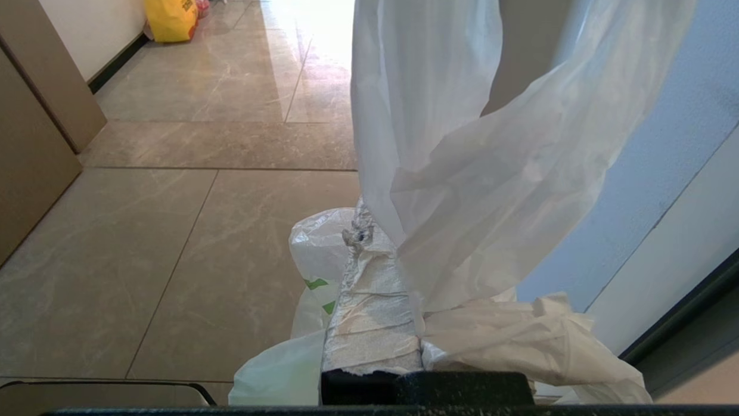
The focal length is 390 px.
So how far away from us is pixel 325,61 in this picture?
[A] 0.35 m
[B] 1.65 m
[C] 0.16 m
[D] 0.76 m
[B]
How far away does pixel 687,142 sit from the point where this was shot?
[A] 0.20 m
[B] 0.30 m
[B]
quick check: pixel 704,191 or pixel 62,67 closer to cam?
[A] pixel 704,191
[B] pixel 62,67
[A]
Estimate depth: pixel 204,355.
[A] 0.75 m
[B] 3.62 m
[C] 0.34 m
[D] 1.65 m
[A]
